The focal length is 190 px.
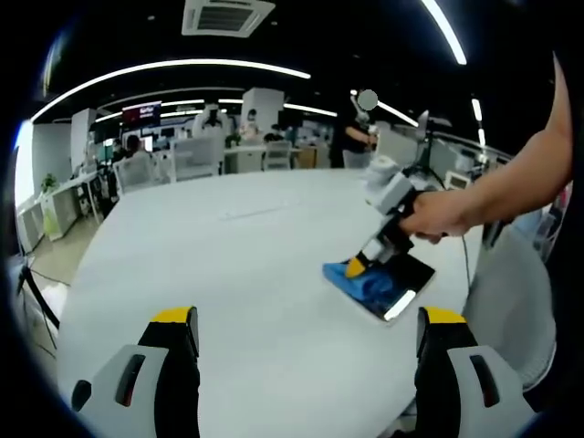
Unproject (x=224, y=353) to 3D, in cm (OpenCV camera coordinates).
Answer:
(-10.1, 16.8, 19.1)

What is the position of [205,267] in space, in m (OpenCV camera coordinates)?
(-0.192, 0.090, 0.342)

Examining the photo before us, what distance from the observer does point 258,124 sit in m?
4.213

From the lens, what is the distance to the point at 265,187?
0.890 meters

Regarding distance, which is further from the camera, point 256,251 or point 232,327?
point 256,251

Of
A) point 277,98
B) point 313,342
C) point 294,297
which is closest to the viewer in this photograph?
point 313,342

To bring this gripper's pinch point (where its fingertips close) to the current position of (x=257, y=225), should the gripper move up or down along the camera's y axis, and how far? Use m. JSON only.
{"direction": "up", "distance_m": 0.041}

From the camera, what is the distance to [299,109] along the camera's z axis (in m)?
4.562

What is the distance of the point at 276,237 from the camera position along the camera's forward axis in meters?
0.475

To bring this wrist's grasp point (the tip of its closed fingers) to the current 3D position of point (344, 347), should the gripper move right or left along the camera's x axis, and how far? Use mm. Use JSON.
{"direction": "right", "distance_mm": 59}

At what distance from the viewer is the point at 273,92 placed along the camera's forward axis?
4065 mm

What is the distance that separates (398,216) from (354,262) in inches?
4.10

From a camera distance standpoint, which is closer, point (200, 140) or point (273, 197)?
point (273, 197)

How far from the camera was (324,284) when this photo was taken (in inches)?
13.21

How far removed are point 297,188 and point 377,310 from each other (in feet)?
2.352

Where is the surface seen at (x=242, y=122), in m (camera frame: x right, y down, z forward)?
(-1.504, -2.483, 4.210)

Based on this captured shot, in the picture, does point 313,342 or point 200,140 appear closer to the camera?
point 313,342

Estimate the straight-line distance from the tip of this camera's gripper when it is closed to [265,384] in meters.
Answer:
0.146

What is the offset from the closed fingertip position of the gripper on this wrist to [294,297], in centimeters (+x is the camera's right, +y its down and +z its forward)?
(-1.1, 7.2, 17.7)

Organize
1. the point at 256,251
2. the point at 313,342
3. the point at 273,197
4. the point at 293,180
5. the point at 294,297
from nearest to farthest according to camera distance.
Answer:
the point at 313,342 → the point at 294,297 → the point at 256,251 → the point at 273,197 → the point at 293,180

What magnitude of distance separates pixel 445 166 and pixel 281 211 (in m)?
6.061

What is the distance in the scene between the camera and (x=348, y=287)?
30.7 cm

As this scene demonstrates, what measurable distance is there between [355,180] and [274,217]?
0.819 m

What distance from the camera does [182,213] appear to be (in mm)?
558

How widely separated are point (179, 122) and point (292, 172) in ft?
14.620

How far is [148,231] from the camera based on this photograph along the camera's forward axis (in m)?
0.434

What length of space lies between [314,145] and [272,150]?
1829 mm
